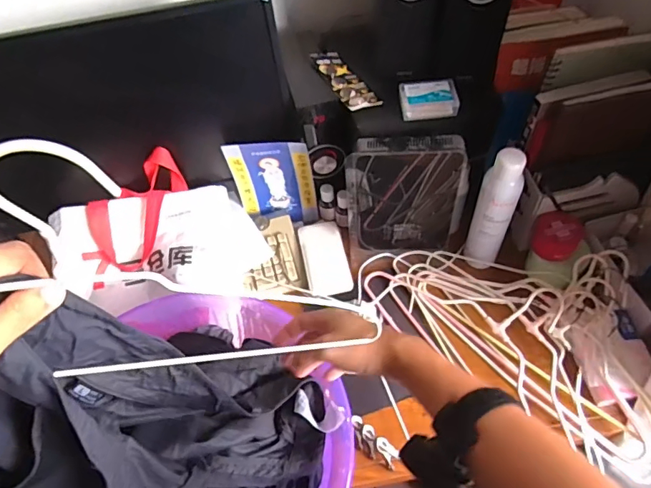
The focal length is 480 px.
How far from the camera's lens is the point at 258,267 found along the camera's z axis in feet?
2.767

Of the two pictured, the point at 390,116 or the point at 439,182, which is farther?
the point at 439,182

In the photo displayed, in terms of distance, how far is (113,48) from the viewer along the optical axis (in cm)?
71.1

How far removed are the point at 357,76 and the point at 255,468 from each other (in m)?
0.596

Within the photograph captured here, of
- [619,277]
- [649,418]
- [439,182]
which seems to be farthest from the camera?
[439,182]

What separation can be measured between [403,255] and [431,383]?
46.5 centimetres

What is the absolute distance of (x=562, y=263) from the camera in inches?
29.89

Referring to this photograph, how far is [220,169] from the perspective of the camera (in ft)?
2.818

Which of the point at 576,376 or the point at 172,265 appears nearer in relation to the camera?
the point at 576,376

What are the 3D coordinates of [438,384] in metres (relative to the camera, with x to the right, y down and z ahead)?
(0.094, 0.117, 0.397)

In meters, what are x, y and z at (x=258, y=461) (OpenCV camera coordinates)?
(-0.079, 0.256, 0.561)

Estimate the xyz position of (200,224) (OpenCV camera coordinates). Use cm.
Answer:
(-22.1, -3.5, 84.5)

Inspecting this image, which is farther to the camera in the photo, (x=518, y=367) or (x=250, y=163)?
(x=250, y=163)

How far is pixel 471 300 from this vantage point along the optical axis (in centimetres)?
76.6

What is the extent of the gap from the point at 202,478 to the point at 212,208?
481mm

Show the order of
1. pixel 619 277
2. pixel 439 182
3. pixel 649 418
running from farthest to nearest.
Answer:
pixel 439 182 → pixel 619 277 → pixel 649 418

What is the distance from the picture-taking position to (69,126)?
778 mm

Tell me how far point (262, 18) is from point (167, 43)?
158 millimetres

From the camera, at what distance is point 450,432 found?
37.8cm

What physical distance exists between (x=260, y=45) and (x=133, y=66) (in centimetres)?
20.5

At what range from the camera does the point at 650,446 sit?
0.653 meters

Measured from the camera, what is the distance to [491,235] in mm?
768

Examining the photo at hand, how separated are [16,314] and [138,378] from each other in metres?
0.181
